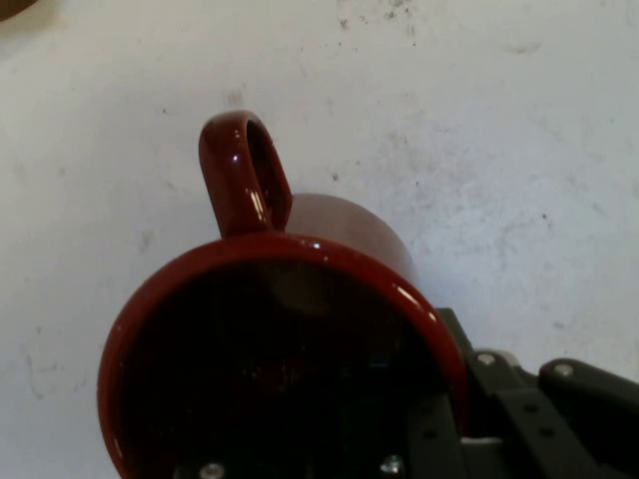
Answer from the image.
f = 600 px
Is the spot at pixel x=609, y=344 in front of the spot at pixel x=151, y=109, as seen from the camera? (yes/no)
yes

Which one is farther, camera-wise: the spot at pixel x=539, y=341 or the spot at pixel x=19, y=36? Tell me briefly.
The spot at pixel x=19, y=36 is the farther one.

From the viewpoint of this shot, is the spot at pixel x=470, y=262 under 0.4 m away? (yes/no)
yes

What's the straight distance from the spot at pixel x=19, y=36 over to the spot at pixel x=51, y=422? Answer in metres. Tell me briefly.
Approximately 0.183 m.

quick q: the spot at pixel x=589, y=240 under 0.14 m from the cam? (yes/no)
no

I want to know how far the spot at pixel x=51, y=422 is from the camera. Answer in metres. Tell me briefly.
About 0.258 m.

How far would I have to move to get from the spot at pixel x=151, y=109 to the spot at pixel x=470, y=262 in a straight line? Answer in metres. Tell me briefly.
Looks like 0.159 m.

